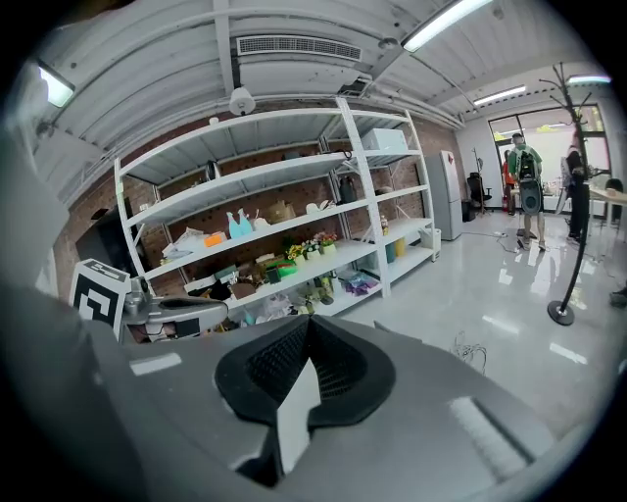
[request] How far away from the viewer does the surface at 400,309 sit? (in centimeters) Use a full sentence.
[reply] Seen from the camera, the surface at 400,309 lies at a depth of 117.3 centimeters.
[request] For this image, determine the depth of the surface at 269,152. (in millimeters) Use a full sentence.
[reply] The surface at 269,152 sits 1410 millimeters from the camera.
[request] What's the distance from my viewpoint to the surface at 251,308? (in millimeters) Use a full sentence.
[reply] In this image, the depth of the surface at 251,308 is roughly 1525 millimeters.
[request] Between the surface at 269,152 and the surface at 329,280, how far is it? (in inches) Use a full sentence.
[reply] Between the surface at 329,280 and the surface at 269,152, the distance is 59.0 inches.
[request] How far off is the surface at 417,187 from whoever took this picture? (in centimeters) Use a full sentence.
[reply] From where the picture was taken, the surface at 417,187 is about 134.2 centimeters away.
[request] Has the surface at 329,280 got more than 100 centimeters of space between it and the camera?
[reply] Yep
